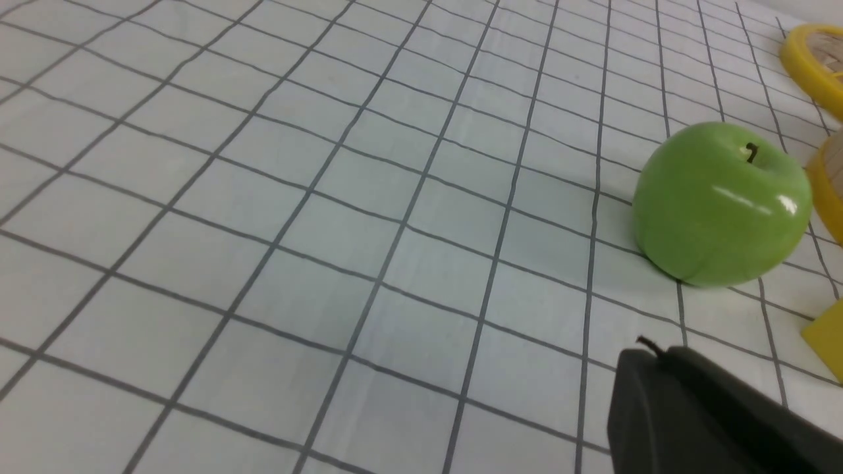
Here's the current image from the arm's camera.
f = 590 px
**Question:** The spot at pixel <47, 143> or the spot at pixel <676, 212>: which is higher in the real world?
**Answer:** The spot at pixel <676, 212>

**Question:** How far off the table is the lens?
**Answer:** 20.2cm

